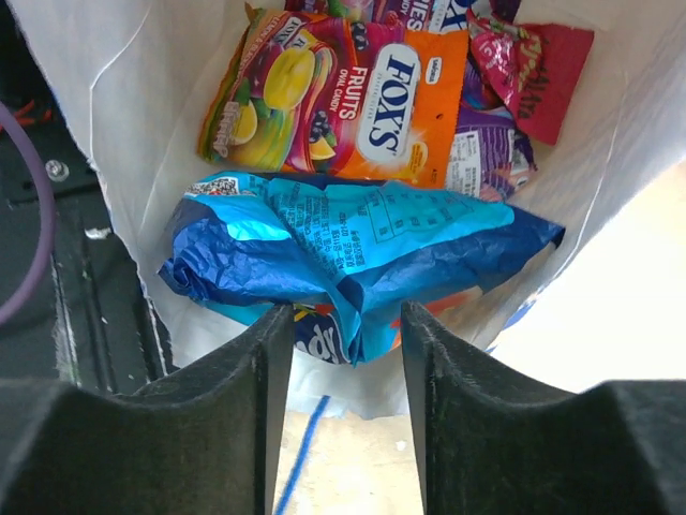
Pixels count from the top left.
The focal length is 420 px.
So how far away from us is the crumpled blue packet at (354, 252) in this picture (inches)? I'd say 6.6 in.
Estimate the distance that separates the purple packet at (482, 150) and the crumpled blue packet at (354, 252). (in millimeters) It comes to 164 mm.
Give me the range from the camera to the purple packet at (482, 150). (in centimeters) Close to 28.5 cm.
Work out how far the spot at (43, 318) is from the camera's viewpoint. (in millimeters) It's about 267 mm away.
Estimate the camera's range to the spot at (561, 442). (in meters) 0.045 m.
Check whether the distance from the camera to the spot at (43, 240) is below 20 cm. No
